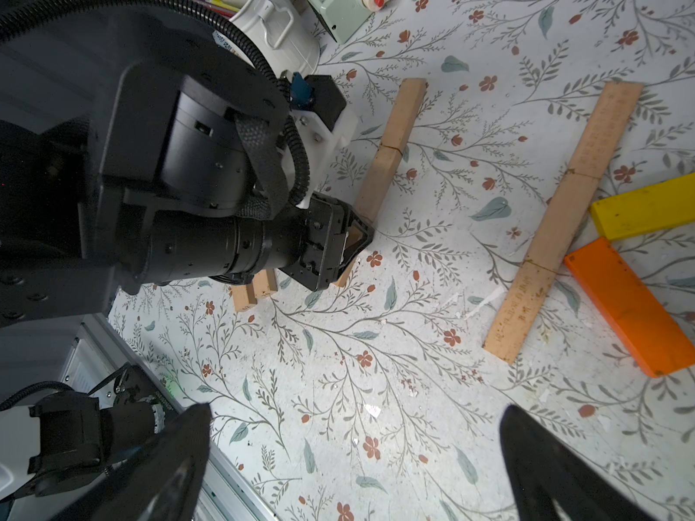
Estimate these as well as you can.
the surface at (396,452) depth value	26.7 centimetres
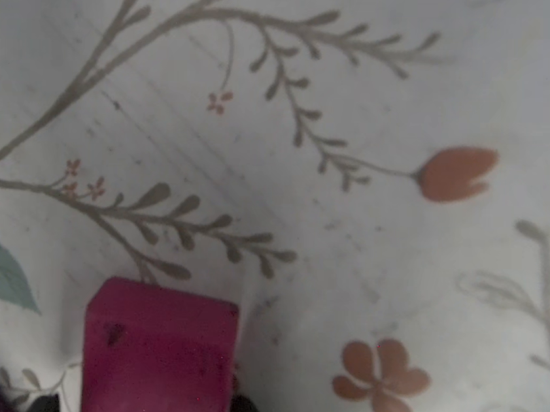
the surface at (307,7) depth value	7.8 centimetres
